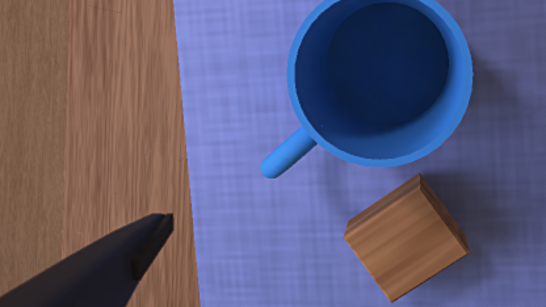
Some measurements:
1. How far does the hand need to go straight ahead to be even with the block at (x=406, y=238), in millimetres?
127 millimetres
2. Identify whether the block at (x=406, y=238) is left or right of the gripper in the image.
Right
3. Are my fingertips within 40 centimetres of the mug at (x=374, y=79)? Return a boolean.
True
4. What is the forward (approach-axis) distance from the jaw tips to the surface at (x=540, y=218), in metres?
0.145 metres
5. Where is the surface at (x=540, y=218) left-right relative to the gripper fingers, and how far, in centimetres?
Right by 9.6 centimetres
